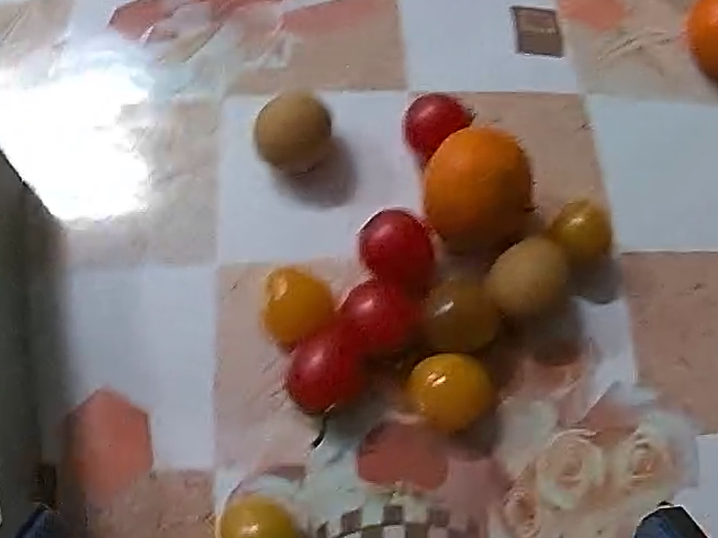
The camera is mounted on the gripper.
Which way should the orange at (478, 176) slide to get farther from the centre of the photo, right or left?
right
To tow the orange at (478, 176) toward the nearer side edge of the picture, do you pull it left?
no
